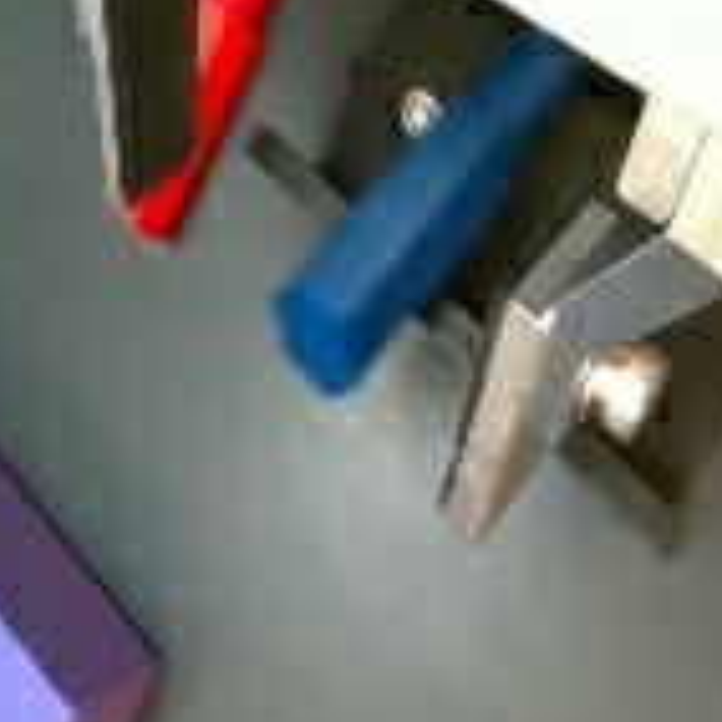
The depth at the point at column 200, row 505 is 25.3 cm.
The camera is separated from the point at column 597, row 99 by 22.0 cm.
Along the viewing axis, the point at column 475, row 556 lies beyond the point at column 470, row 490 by 9.7 cm.
